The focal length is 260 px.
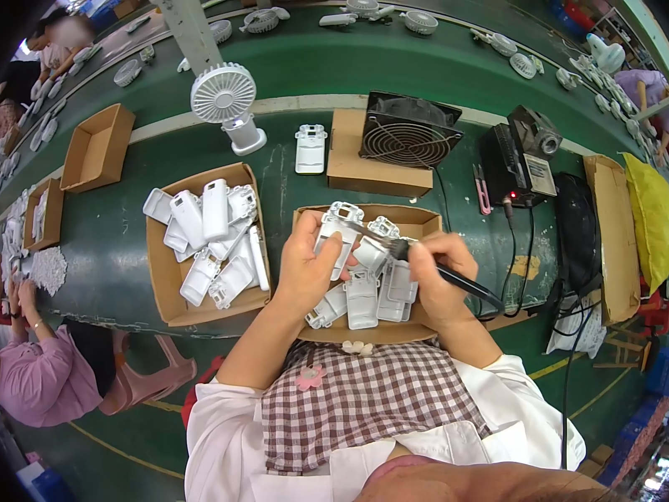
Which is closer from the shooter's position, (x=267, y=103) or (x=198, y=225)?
(x=198, y=225)

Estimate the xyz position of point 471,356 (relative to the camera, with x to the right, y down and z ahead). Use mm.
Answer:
(204, 158, 323)

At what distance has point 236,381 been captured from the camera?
30.8cm

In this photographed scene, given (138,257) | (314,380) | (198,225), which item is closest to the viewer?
(314,380)

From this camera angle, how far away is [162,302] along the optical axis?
0.34 m

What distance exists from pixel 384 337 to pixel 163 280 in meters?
0.37

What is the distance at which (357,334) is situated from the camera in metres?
0.38

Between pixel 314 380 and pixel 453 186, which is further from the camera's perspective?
pixel 453 186

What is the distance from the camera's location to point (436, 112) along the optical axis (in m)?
0.27

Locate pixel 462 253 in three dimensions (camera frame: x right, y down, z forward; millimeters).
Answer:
(133, 2, 246)

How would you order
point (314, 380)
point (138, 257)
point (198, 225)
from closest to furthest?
point (314, 380) → point (198, 225) → point (138, 257)

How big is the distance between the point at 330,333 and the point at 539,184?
440mm

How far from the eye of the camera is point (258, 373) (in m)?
0.30

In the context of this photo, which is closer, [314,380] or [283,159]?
[314,380]

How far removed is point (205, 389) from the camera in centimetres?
31.7

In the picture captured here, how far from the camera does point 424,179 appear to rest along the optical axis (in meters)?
0.38

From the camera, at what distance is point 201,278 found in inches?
15.46

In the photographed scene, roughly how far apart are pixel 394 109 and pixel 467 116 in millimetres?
292

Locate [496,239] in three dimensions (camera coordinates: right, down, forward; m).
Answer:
(0.310, -0.024, 0.423)

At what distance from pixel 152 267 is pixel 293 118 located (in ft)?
1.16

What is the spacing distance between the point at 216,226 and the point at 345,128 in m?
0.25

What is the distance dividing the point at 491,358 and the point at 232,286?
42.4 cm

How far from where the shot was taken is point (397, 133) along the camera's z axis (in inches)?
11.51
